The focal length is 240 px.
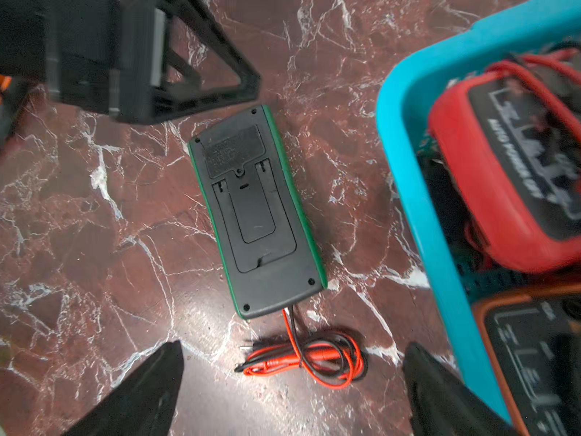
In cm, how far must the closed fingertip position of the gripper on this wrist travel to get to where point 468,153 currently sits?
11.2

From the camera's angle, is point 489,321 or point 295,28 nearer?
point 489,321

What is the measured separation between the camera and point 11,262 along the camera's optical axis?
0.28 m

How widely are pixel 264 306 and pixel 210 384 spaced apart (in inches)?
4.24

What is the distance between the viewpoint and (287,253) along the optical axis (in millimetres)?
199

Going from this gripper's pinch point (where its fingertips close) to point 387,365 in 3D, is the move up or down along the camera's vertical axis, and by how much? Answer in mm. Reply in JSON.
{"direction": "down", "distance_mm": 70}

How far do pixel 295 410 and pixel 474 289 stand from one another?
0.18m

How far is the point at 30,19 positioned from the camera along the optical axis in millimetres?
105

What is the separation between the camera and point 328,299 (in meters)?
0.23

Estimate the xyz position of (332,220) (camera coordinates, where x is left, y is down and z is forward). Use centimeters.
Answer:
(-4.0, 0.2, 23.5)

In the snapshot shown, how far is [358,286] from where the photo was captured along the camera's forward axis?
226 mm

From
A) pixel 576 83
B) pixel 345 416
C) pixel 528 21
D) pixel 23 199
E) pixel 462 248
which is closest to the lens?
pixel 576 83

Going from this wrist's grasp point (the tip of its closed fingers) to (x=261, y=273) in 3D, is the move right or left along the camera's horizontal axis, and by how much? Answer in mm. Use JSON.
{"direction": "left", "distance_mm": 23}

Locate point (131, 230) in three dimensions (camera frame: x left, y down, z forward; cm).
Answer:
(17.2, 1.2, 26.4)

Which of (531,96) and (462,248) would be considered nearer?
(531,96)

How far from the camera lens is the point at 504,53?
0.445 ft

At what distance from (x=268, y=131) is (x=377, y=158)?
106mm

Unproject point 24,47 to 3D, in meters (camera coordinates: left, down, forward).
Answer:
(0.121, -0.072, 0.109)

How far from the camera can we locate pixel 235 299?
202 mm

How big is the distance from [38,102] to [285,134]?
12.63 inches

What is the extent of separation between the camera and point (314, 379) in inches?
8.10

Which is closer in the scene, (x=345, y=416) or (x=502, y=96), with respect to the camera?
(x=502, y=96)

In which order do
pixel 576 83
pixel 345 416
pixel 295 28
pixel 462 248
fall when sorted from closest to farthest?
pixel 576 83, pixel 462 248, pixel 345 416, pixel 295 28

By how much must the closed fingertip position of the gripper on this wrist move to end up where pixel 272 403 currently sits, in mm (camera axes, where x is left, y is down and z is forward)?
(17, 108, 130)

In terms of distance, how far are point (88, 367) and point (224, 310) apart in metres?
0.16

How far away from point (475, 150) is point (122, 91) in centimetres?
15.7

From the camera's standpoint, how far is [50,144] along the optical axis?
29.2 centimetres
